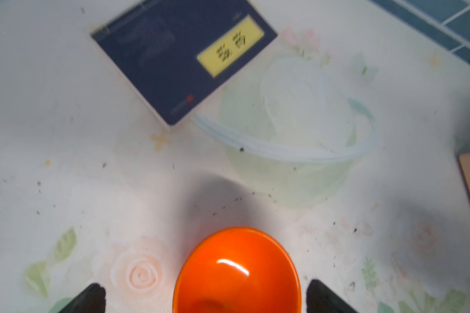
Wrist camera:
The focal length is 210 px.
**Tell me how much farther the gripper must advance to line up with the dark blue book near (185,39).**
Approximately 21.8 cm.

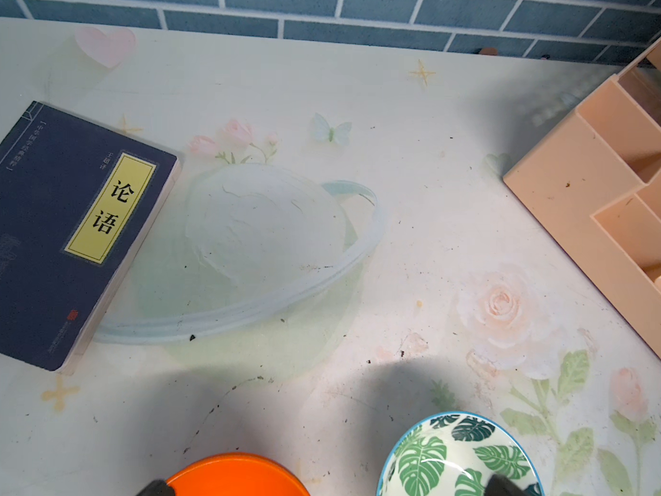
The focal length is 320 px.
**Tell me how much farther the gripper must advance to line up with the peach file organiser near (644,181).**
Approximately 21.9 cm.

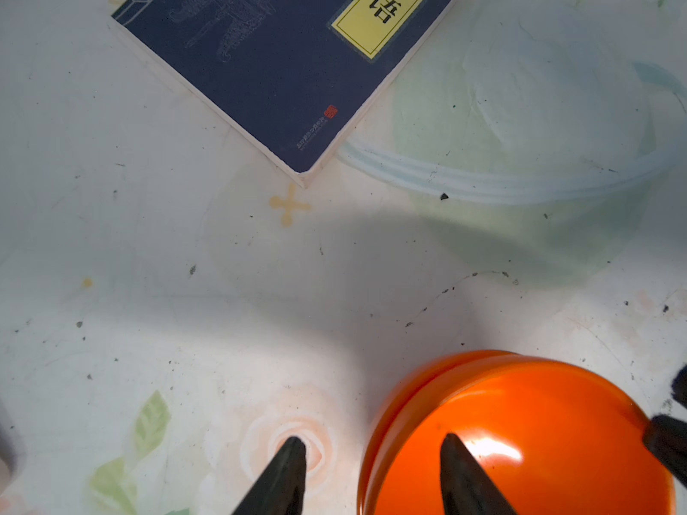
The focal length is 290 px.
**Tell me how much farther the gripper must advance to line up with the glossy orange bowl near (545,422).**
Approximately 2.6 cm.

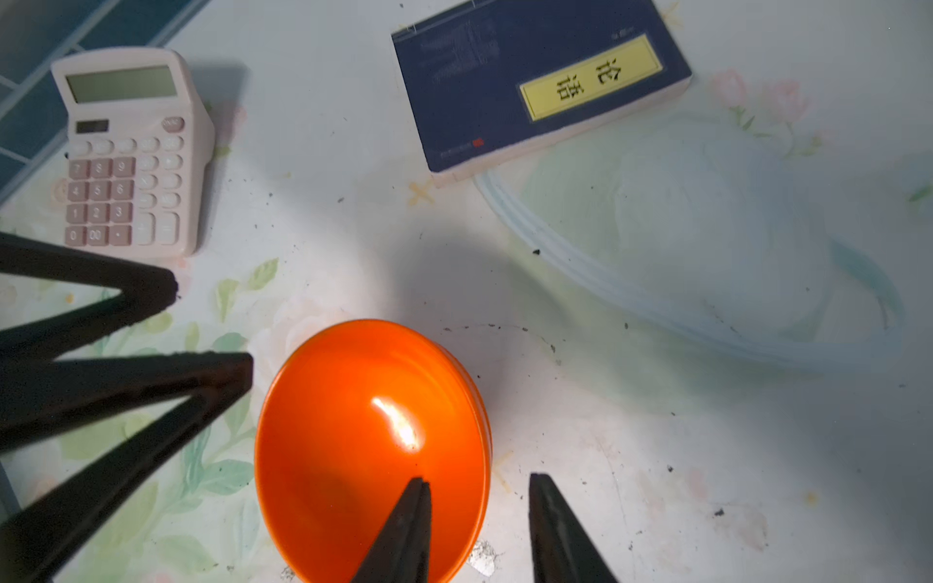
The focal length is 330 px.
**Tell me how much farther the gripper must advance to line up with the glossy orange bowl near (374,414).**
Approximately 7.2 cm.

